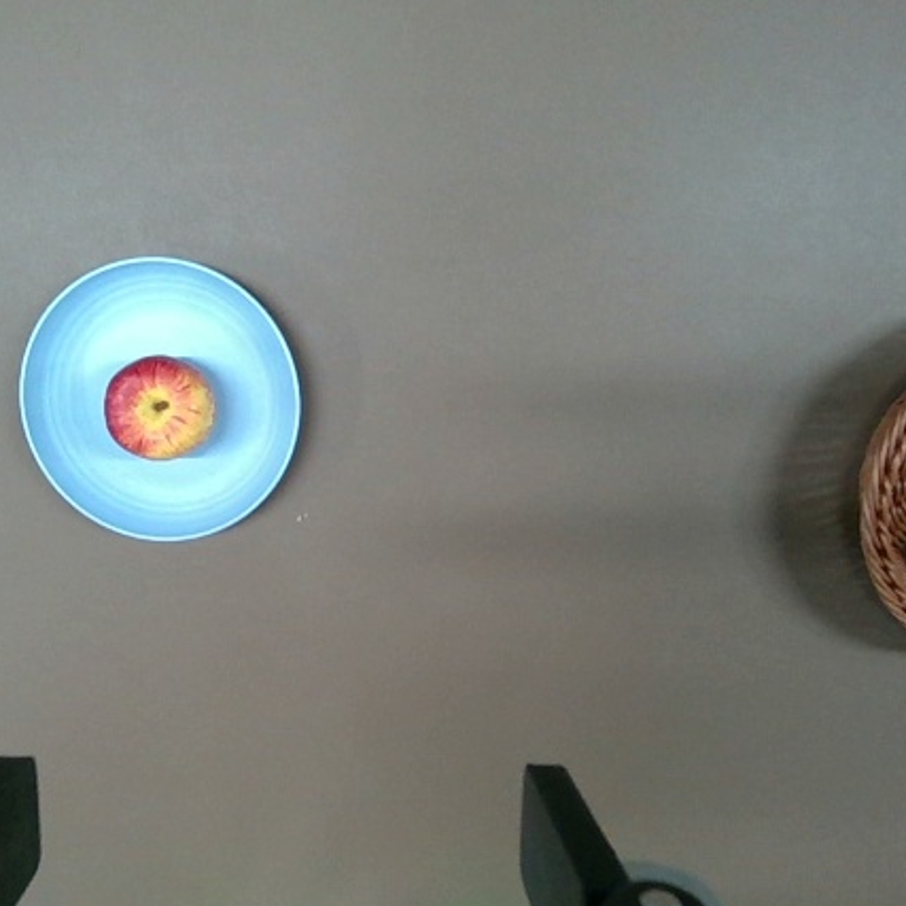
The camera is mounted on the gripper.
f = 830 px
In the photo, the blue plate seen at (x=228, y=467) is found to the left of the gripper.
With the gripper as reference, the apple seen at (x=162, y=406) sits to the left.
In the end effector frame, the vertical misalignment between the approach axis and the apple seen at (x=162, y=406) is 91 mm up.
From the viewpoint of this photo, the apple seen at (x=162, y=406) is 532 mm away.
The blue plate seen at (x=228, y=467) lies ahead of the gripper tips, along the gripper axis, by 438 mm.
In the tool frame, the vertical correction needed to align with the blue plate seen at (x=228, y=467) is 48 mm up.
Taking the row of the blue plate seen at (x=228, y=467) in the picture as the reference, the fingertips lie below it.
